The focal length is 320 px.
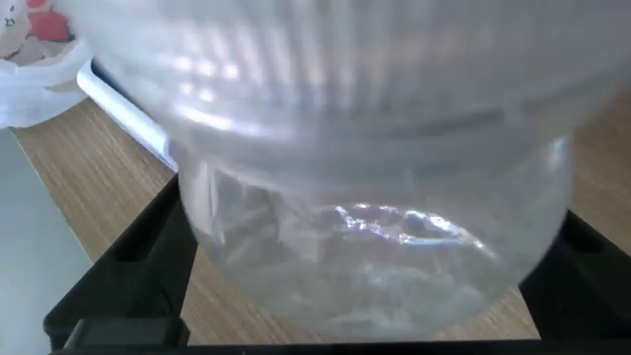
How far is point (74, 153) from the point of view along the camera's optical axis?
253 mm

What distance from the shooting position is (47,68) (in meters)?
0.226

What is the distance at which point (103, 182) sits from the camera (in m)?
0.238

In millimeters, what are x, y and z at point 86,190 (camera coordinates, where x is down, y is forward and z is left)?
(11, 238, 169)

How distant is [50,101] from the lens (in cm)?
25.0

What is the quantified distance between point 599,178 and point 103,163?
338 mm

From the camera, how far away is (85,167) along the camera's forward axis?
0.807 feet

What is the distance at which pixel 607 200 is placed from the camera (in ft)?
0.619

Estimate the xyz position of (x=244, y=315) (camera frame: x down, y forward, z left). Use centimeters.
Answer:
(8.2, 19.0, 4.1)

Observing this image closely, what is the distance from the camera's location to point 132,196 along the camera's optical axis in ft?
0.756

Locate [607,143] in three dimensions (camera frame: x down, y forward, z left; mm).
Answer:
(-21, 202, -185)

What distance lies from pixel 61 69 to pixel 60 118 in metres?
0.056

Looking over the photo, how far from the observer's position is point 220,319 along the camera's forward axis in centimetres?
19.1

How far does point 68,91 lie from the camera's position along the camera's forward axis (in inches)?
9.76

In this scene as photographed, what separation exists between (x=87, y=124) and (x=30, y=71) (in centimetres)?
5.0
